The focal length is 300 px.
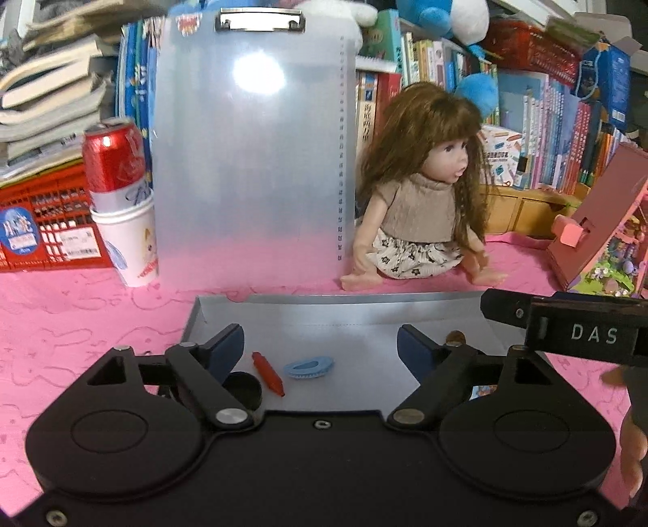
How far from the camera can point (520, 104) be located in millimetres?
387

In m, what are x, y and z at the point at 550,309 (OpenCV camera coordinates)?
(0.084, 0.020, 0.087)

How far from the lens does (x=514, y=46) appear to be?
1.226ft

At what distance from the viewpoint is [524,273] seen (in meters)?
0.38

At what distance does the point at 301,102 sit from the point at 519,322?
287 millimetres

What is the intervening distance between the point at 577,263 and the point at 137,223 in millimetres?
563

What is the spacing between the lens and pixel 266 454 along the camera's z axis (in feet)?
0.16

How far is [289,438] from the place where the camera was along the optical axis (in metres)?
0.05

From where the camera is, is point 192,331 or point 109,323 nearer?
point 192,331

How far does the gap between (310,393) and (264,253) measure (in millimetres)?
167

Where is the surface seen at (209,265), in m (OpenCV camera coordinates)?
(-0.124, 0.011, 0.316)

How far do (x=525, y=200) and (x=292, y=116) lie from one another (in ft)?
1.40

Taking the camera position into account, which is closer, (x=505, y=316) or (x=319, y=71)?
(x=505, y=316)

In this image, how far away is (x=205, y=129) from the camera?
0.936 feet

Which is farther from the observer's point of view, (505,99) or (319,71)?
(505,99)

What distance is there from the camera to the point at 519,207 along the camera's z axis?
45.4 centimetres

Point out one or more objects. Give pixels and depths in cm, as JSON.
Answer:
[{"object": "open grey box", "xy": [227, 314], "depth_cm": 25.7}]

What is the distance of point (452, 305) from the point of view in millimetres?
284
